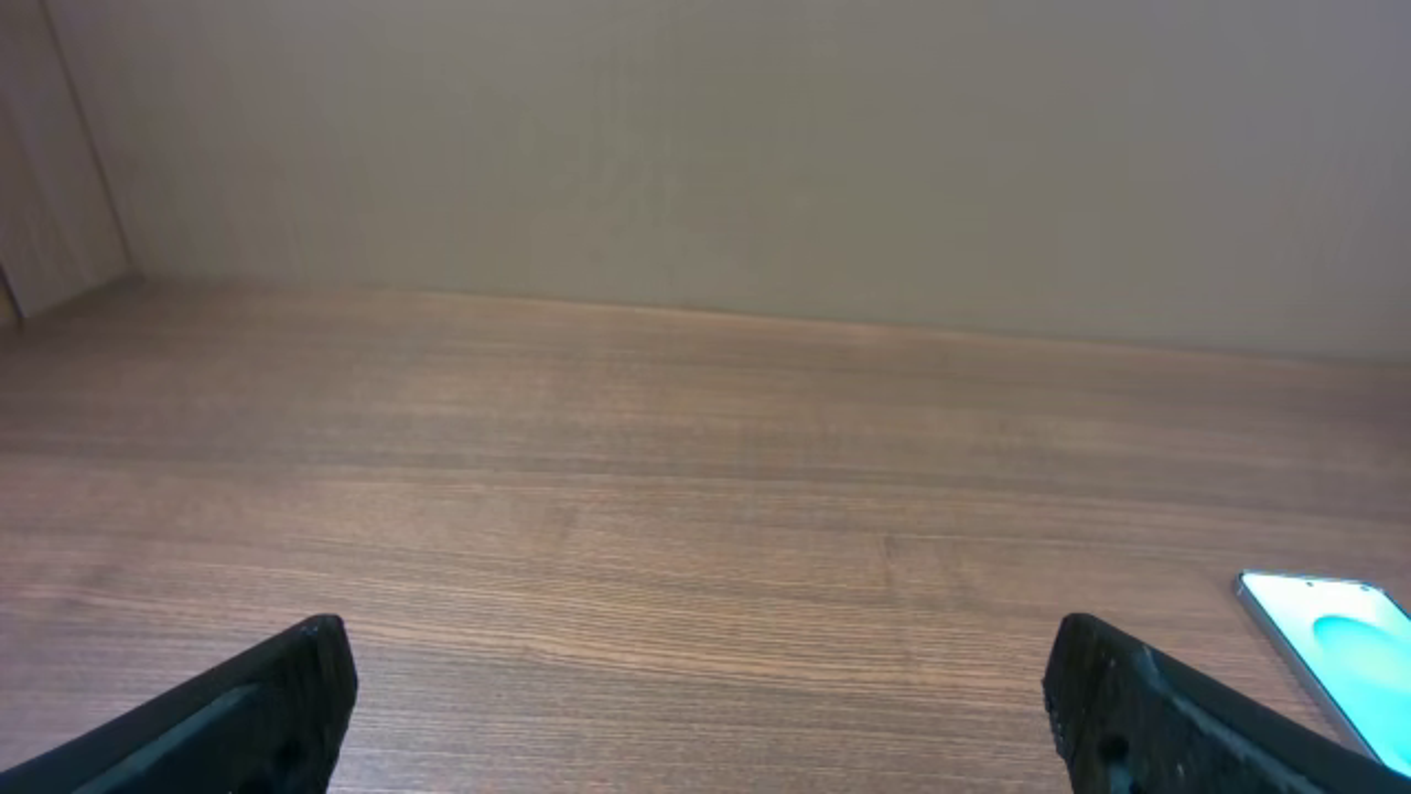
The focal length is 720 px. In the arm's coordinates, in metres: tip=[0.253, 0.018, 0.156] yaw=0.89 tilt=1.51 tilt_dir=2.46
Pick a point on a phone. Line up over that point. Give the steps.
Phone: at (1334, 620)
Going straight down, the gripper lands: below the image
Offset right in the image ≈ 0.308 m
Offset up in the image ≈ 0.175 m
Image right, in the arm's axes = (cos(yaw), sin(yaw)) = (cos(0.89), sin(0.89)) = (0.629, 0.777)
Image up, in the arm's axes = (-sin(yaw), cos(yaw)) = (-0.777, 0.629)
Move = offset right * image right + offset up * image up = 0.308 * (0.629, 0.777) + 0.175 * (-0.777, 0.629) = (0.058, 0.349) m
Goal = tip + move = (0.253, 0.018) + (0.058, 0.349) = (0.311, 0.367) m
Distance to move = sqrt(0.058^2 + 0.349^2) = 0.354 m
Lined up before moving (within 0.02 m)? 0.354 >= 0.02, so no
